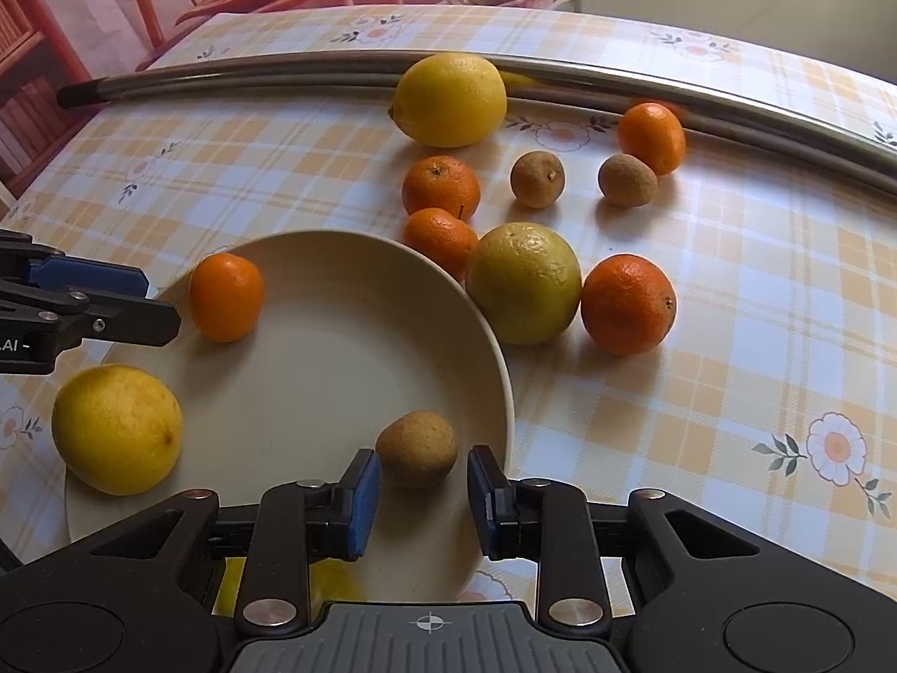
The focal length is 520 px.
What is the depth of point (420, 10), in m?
0.42
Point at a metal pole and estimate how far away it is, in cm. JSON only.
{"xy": [761, 113], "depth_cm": 22.5}
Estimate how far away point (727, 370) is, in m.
0.19
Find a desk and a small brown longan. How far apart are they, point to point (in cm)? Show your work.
Desk: pixel (762, 339), depth ≈ 18.9 cm
Small brown longan: pixel (417, 449), depth ≈ 15.6 cm
Offset across the image ≈ 15.0 cm
Depth offset = 18.9 - 15.6 = 3.3 cm
Straight-line distance = sqrt(offset across the image^2 + depth offset^2) = sqrt(15.0^2 + 3.3^2) = 15.4 cm
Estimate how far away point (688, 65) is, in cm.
30.2
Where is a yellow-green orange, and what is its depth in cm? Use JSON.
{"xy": [523, 283], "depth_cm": 18.5}
